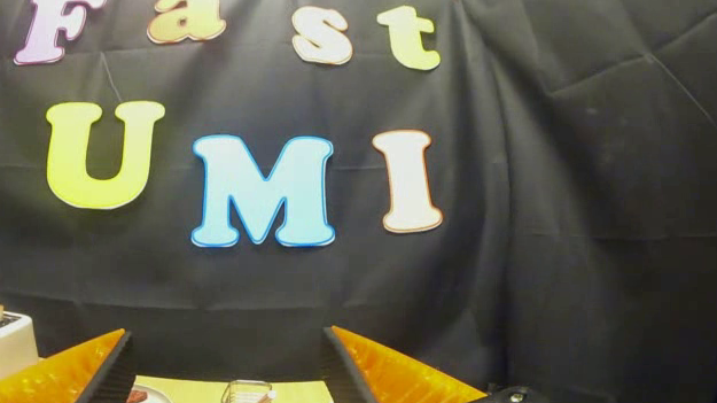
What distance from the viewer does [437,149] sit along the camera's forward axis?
0.975m

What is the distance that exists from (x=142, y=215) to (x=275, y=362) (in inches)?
20.00

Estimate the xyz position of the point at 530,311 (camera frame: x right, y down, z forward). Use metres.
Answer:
(0.427, 0.285, 0.787)

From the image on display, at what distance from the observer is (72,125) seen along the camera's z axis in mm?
730

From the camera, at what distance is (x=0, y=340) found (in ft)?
1.238

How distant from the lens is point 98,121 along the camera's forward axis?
0.754 metres

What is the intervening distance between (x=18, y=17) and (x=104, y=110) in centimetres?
61.9

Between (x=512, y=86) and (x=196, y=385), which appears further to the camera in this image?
(x=512, y=86)

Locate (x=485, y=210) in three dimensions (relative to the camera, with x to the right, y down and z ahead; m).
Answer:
(0.341, 0.029, 0.955)

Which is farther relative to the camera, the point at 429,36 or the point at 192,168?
the point at 429,36

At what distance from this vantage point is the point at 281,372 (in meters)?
0.792

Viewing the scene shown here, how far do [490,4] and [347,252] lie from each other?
0.931m

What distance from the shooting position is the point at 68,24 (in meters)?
0.762

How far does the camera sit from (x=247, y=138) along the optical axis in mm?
851

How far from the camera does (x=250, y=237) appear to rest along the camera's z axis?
818 millimetres

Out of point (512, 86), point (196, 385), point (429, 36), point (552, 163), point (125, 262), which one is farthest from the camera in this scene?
point (429, 36)

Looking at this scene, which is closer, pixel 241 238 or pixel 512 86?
pixel 241 238

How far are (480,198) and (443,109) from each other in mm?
287

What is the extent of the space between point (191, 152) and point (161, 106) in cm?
16.5

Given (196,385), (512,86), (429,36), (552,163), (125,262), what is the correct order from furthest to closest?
(429,36), (512,86), (552,163), (125,262), (196,385)

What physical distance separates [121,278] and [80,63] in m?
0.694

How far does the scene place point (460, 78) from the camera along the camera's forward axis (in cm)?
103.3

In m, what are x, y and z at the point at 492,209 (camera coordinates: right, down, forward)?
(0.356, 0.026, 0.942)
